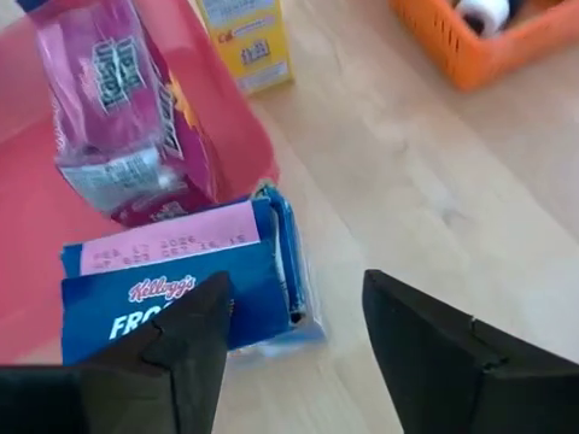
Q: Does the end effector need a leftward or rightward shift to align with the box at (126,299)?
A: Left.
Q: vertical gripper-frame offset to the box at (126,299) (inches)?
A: Down by 0.1 in.
